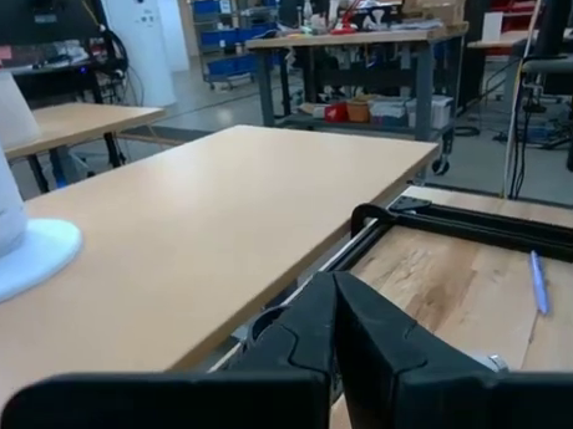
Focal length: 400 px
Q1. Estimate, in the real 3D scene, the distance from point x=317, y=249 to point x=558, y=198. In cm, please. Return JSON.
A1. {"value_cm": 227.2}

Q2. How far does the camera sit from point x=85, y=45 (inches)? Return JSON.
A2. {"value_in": 86.3}

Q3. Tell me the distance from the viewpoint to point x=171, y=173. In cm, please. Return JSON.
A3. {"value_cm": 102.8}

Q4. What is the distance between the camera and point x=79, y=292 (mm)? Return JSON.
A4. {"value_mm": 583}

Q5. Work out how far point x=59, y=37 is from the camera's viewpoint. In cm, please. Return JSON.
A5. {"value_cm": 213.8}

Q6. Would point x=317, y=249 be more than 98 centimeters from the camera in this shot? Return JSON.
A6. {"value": false}

